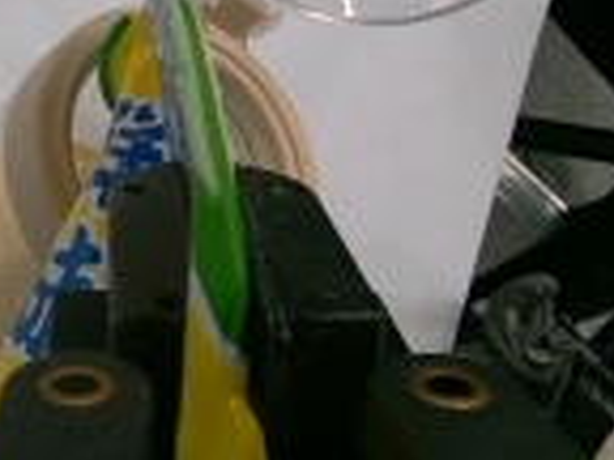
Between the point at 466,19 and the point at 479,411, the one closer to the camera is the point at 479,411.
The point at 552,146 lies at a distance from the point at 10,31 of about 130.1 cm.
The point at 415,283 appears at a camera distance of 39.5 cm.
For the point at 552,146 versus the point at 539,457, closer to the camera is the point at 539,457.
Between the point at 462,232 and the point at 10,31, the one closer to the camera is the point at 10,31.
